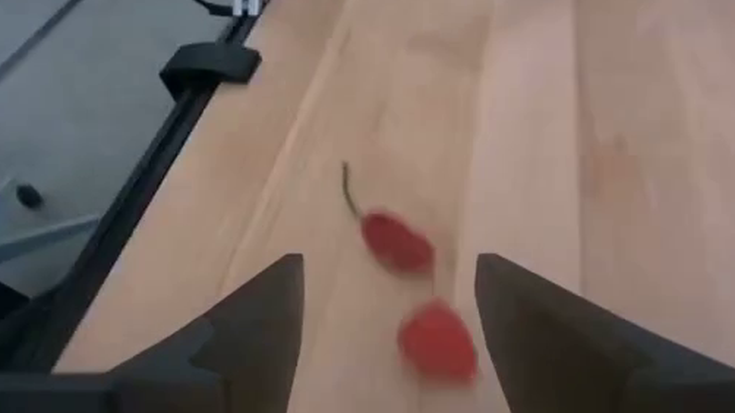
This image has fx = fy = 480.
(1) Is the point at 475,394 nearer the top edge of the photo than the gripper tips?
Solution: No.
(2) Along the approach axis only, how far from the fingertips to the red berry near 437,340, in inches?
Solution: 1.4 in.
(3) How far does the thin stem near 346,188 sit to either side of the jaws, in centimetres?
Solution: Left by 1.3 cm.
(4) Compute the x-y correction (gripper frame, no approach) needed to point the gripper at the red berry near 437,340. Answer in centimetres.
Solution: Right by 1.8 cm, down by 4.8 cm.
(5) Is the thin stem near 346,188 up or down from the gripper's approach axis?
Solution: Down.
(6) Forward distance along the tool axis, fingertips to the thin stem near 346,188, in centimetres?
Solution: 10.9 cm.
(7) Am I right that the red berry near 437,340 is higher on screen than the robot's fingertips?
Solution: No.
